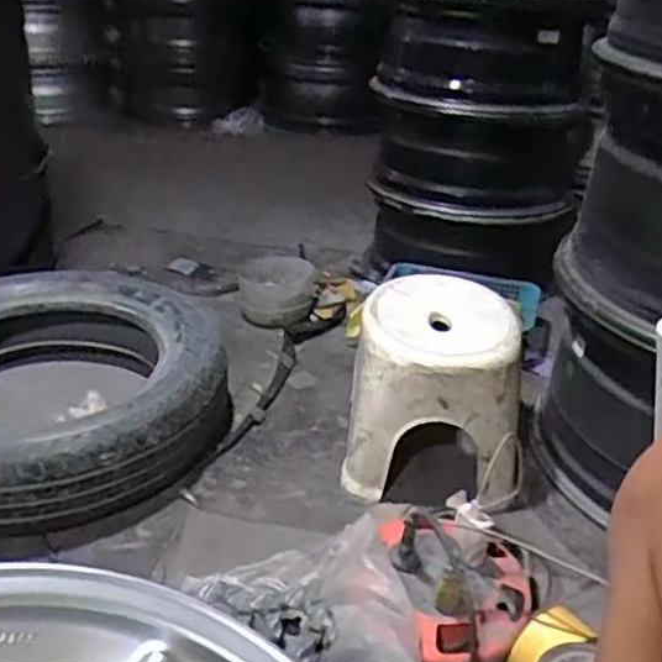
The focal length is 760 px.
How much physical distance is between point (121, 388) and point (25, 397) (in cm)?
14.4

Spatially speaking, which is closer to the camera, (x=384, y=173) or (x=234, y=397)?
(x=234, y=397)

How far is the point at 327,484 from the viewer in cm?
109.0

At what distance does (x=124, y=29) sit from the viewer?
7.881 ft

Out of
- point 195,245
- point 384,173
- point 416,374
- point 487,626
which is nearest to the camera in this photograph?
point 487,626

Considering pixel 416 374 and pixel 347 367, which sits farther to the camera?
pixel 347 367

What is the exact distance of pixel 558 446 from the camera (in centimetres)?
110.2

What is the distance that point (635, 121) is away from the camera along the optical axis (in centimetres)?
84.1

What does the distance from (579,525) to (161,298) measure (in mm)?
713

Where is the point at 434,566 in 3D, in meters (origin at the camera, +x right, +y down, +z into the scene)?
(0.115, 0.262, 0.854)

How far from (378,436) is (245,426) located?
0.801ft

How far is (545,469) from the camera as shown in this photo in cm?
113.9

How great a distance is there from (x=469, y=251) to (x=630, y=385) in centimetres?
56.9

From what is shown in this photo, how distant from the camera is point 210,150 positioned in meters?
1.618

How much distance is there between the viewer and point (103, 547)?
0.982 m

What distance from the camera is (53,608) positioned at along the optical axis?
1.500 ft

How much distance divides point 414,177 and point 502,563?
779 mm

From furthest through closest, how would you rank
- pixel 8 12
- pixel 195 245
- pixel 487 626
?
pixel 195 245 → pixel 8 12 → pixel 487 626

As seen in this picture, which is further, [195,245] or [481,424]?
[195,245]

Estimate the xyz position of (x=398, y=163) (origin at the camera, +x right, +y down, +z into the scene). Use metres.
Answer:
(0.126, -0.313, 1.424)

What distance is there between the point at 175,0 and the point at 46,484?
1735 mm

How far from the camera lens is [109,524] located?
980 millimetres

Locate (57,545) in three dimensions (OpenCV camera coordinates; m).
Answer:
(-0.342, 0.268, 0.965)
